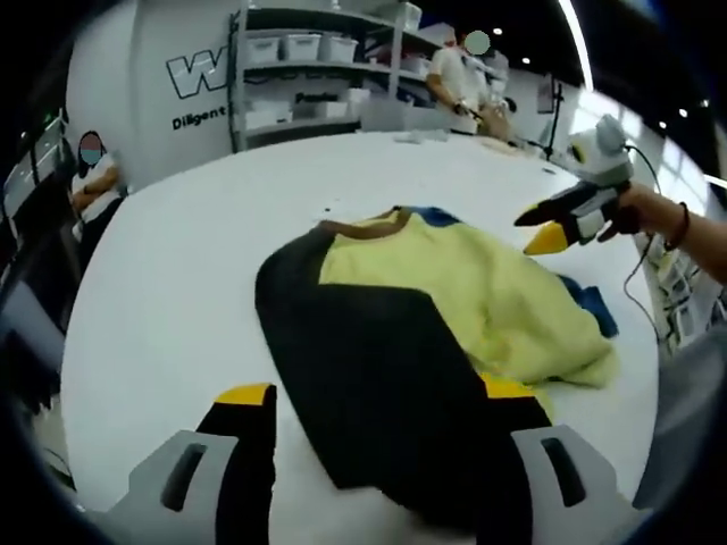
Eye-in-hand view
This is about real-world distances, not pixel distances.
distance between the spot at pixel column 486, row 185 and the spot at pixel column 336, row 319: 53.5 cm
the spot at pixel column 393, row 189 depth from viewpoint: 44.1 cm
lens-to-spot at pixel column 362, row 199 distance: 39.4 cm
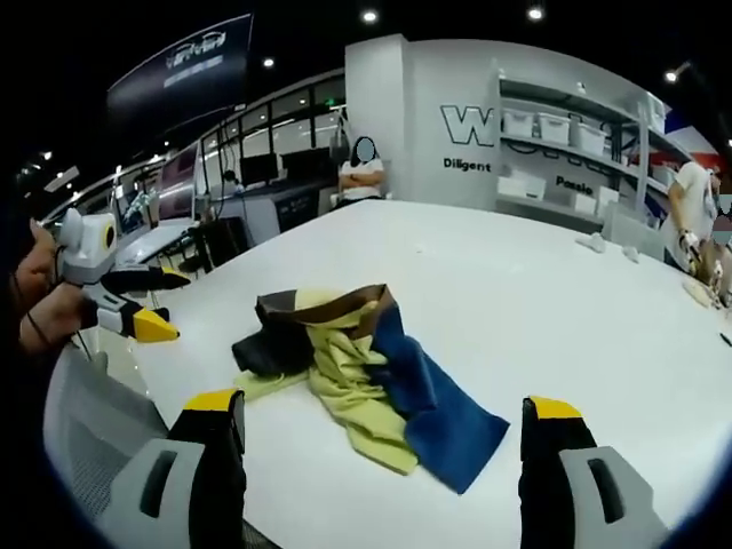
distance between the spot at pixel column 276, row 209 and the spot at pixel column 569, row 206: 280.3 cm
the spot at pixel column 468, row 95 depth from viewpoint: 185.6 cm
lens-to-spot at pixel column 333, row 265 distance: 53.0 cm
